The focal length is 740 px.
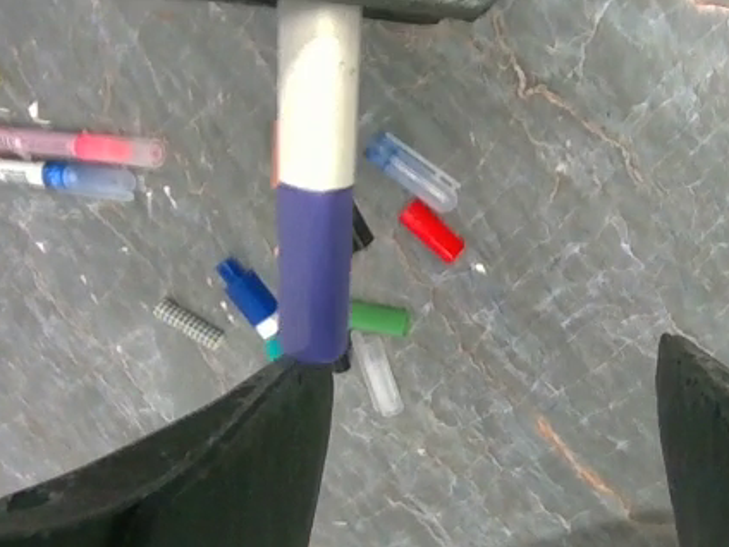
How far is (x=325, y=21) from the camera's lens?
11.5 centimetres

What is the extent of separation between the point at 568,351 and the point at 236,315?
16.4 cm

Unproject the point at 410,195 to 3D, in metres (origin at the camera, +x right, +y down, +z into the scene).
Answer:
(0.021, -0.034, 0.327)

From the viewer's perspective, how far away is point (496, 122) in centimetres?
30.0

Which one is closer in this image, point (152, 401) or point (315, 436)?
point (315, 436)

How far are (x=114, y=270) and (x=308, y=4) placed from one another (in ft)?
1.01

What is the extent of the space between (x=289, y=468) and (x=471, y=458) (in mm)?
269

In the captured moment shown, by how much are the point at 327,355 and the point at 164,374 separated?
11.80 inches

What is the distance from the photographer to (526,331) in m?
0.33

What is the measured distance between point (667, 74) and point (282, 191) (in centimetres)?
20.2

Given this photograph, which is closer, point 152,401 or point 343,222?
point 343,222

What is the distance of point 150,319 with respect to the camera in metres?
0.40

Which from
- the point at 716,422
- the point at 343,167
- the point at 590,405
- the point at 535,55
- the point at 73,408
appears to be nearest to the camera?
the point at 716,422

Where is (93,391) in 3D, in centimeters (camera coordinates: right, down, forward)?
(-14.4, 6.4, 43.7)

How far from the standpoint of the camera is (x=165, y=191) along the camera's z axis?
0.37 meters

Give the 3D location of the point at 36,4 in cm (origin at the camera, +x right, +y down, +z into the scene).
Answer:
(-14.1, -11.9, 35.5)

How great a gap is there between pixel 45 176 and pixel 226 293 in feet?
0.32

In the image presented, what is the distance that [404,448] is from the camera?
1.249ft

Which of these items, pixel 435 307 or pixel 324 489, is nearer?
pixel 435 307

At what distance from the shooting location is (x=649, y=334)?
0.31 meters

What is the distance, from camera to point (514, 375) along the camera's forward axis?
343 millimetres

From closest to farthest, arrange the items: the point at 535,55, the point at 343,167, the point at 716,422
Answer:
the point at 716,422
the point at 343,167
the point at 535,55

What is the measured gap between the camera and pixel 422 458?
0.38 metres
